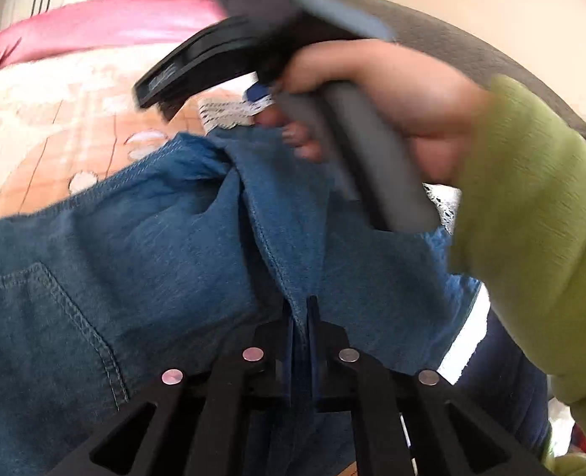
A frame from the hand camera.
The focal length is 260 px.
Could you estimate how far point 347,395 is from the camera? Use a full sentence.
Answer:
From the viewpoint of this photo, point 347,395 is 6.0 centimetres away.
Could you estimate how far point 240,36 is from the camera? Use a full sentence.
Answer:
From the viewpoint of this photo, point 240,36 is 8.9 centimetres away.
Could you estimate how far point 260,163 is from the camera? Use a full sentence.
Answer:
From the viewpoint of this photo, point 260,163 is 15.6 centimetres away.
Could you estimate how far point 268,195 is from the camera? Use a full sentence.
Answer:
From the viewpoint of this photo, point 268,195 is 14.1 centimetres away.
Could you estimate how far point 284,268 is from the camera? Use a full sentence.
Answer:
From the viewpoint of this photo, point 284,268 is 12.3 centimetres away.
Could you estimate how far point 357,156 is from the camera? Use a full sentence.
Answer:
From the viewpoint of this photo, point 357,156 is 11.2 centimetres away.
